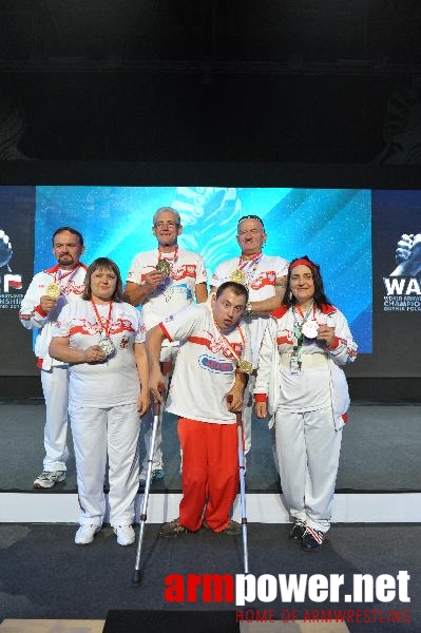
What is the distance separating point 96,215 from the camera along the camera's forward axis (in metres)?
6.86

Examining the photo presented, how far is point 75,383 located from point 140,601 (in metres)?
1.14

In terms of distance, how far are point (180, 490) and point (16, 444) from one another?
2.06 metres

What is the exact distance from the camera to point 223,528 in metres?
3.11

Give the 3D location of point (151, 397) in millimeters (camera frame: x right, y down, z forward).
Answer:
(-341, 466, 3059)

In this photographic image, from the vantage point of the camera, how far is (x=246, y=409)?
3.33m

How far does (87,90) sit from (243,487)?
5.66m

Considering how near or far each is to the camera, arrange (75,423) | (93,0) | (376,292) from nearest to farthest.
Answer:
(75,423) → (93,0) → (376,292)

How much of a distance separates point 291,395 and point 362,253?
4459 mm

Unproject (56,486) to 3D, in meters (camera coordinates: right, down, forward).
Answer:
(-1.00, 1.10, 3.43)

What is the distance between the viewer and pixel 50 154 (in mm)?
6836

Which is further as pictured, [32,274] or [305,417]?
[32,274]

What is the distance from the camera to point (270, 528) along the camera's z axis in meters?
3.26

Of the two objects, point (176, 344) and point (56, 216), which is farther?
point (56, 216)

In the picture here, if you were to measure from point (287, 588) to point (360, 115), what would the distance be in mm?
5941

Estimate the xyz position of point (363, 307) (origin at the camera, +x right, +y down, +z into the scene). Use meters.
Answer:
(2.02, -0.12, 6.99)

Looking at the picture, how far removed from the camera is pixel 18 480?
3.64 meters

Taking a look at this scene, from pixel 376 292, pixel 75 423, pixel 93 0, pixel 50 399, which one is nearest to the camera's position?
pixel 75 423

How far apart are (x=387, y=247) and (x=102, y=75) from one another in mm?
4290

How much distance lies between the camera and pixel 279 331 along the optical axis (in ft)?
9.98

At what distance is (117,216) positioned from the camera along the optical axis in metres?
6.86

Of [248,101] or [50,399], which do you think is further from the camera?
[248,101]

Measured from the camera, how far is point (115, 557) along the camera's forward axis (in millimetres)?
2787
